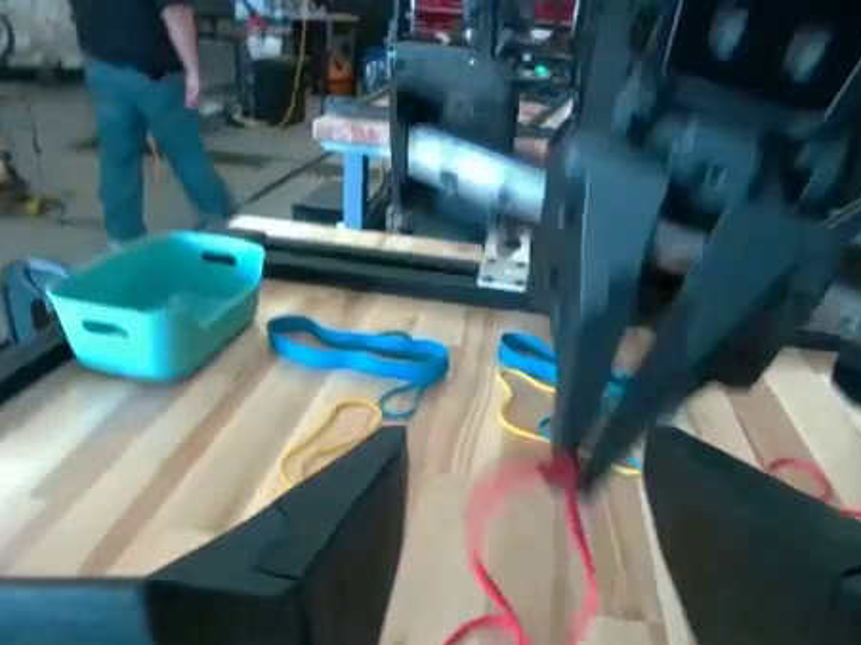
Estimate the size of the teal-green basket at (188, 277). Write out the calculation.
True size ≈ 15.9 cm
Opposite edges: (73, 352), (264, 256)
Size in pixels = sqrt((264 - 73)^2 + (352 - 256)^2) = 214 px
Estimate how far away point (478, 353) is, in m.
0.518
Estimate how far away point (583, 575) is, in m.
0.317
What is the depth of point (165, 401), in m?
0.416
